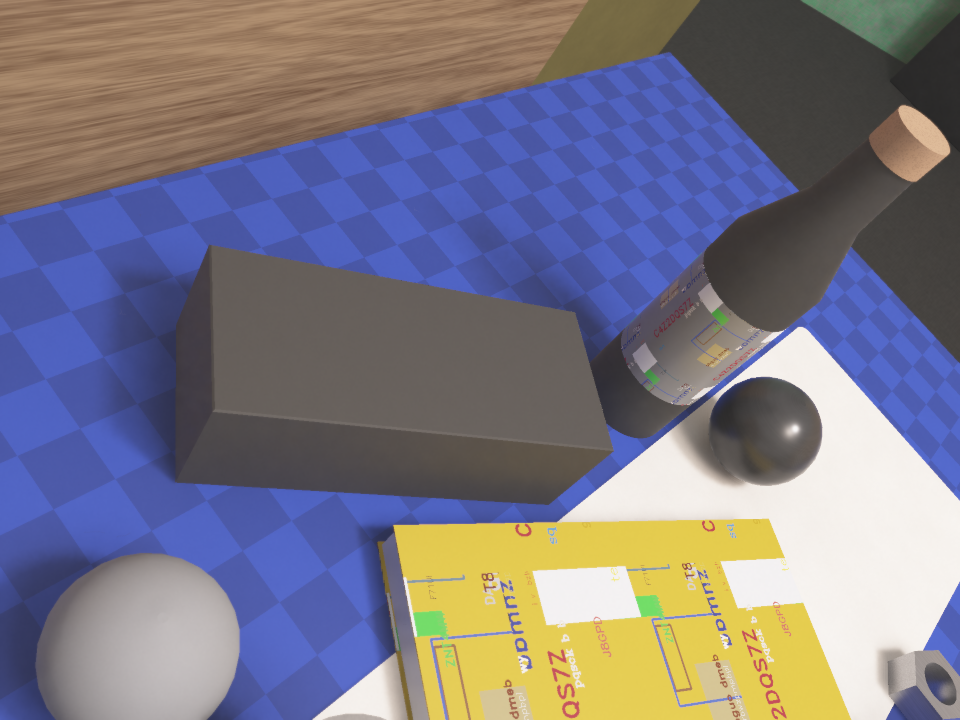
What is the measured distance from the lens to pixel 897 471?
66.4cm

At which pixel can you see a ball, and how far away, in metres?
[765, 431], 0.527 metres

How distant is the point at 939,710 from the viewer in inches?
20.28

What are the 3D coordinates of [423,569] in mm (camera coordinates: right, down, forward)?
(-25, 93, 407)

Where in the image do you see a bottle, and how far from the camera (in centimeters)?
(755, 280), 45.1 centimeters

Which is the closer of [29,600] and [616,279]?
[29,600]

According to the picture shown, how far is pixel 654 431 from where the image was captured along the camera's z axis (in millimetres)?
551

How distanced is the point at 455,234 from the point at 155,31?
0.717 feet

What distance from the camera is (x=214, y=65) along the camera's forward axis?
61.6 cm

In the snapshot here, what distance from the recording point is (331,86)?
0.734 metres

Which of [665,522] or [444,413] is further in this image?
[665,522]

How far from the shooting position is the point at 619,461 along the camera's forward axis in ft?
1.751

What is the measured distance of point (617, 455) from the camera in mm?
536

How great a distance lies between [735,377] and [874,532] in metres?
0.137

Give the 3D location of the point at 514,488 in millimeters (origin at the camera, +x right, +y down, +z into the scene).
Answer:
(17, 65, 463)

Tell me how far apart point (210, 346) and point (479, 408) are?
0.402 feet

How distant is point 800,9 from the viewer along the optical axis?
2974mm

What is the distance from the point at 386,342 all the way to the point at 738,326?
0.605 feet

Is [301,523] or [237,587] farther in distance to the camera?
[301,523]
